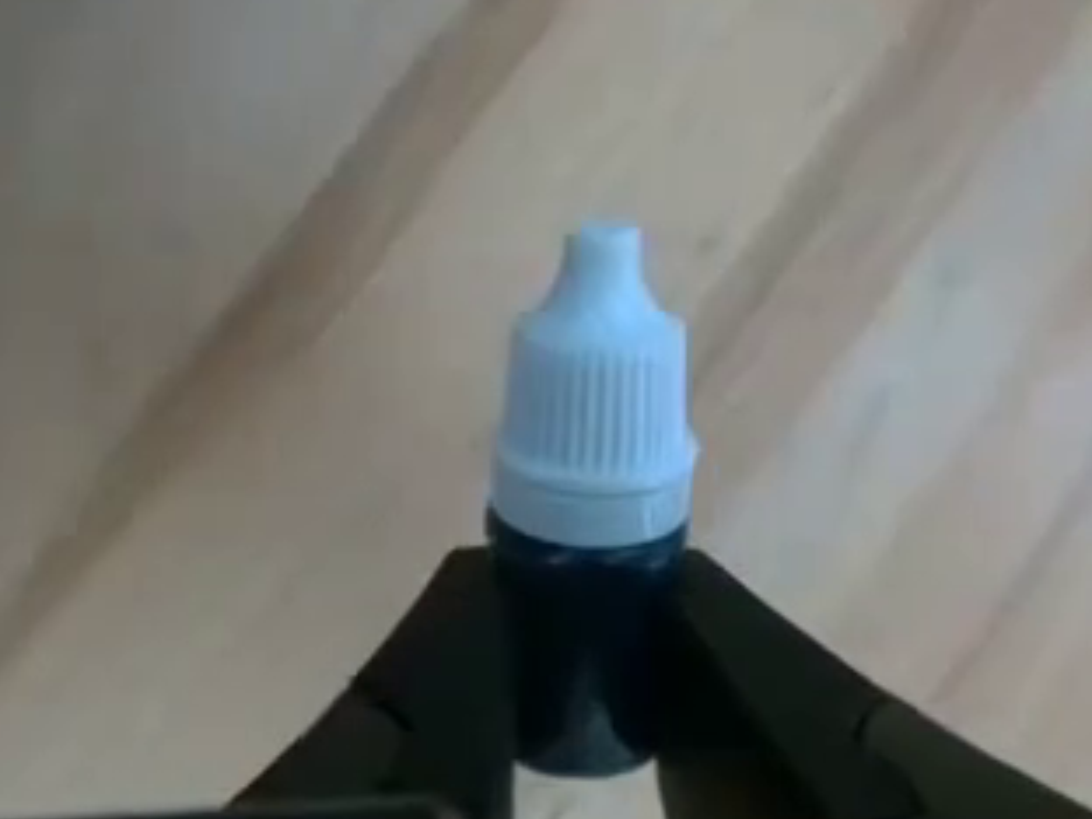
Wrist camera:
longest dimension the small dark dropper bottle near x=596, y=439
In cm, please.
Answer:
About 4.6cm
Find the true width of the small dark dropper bottle near x=596, y=439. In cm, please.
Answer:
About 1.6cm
